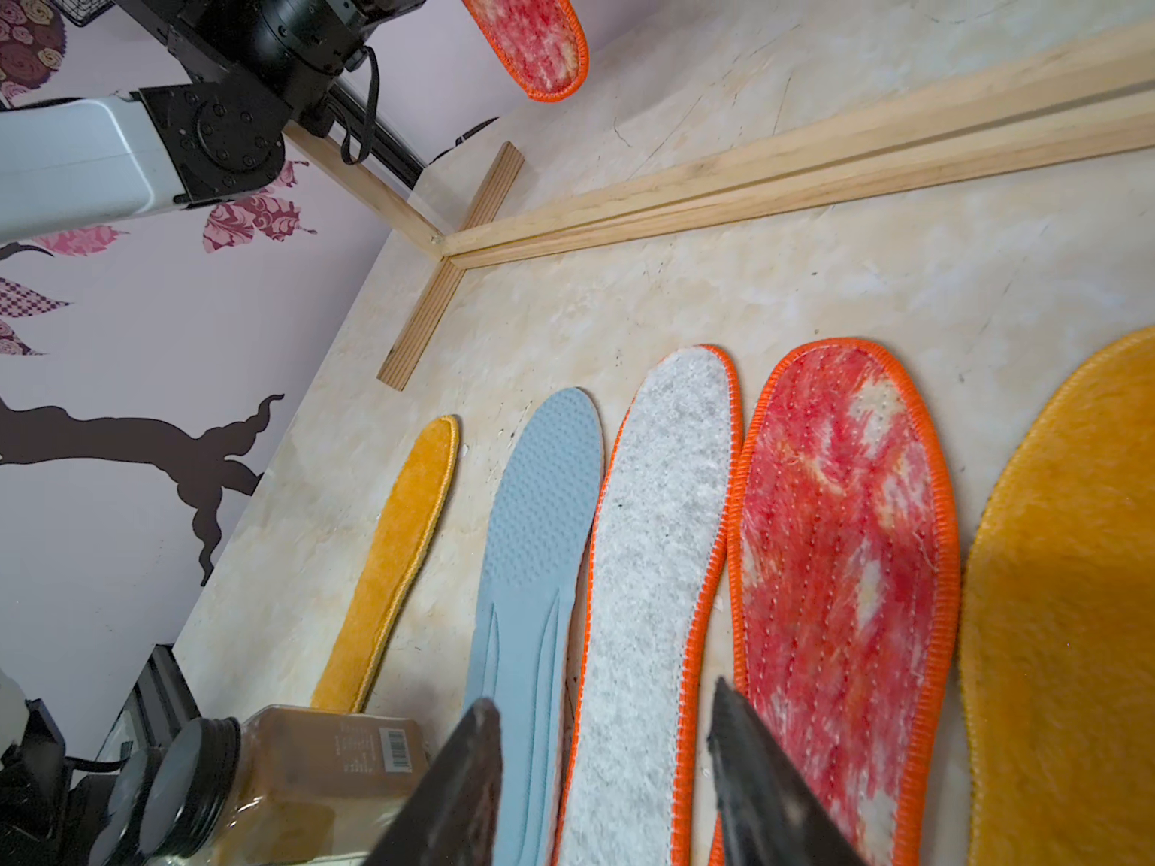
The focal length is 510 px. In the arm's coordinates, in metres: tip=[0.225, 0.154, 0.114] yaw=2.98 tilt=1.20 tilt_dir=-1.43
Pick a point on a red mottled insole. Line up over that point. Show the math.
Red mottled insole: at (844, 531)
Going straight down, the gripper lands at: (796, 768)
Gap right in the picture ≈ 0.033 m
Gap up in the picture ≈ 0.064 m
Picture right, in the arm's axes = (cos(yaw), sin(yaw)) = (cos(2.98), sin(2.98)) = (-0.987, 0.161)
Picture up, in the arm's axes = (-sin(yaw), cos(yaw)) = (-0.161, -0.987)
Move = gap right · picture right + gap up · picture up = 0.033 · (-0.987, 0.161) + 0.064 · (-0.161, -0.987) = (-0.043, -0.058) m
New position = tip + move = (0.225, 0.154) + (-0.043, -0.058) = (0.182, 0.096) m
Distance to move = √((-0.043)² + (-0.058)²) = 0.072 m
Lined up before moving (within 0.02 m)? 0.072 ≥ 0.02, so no
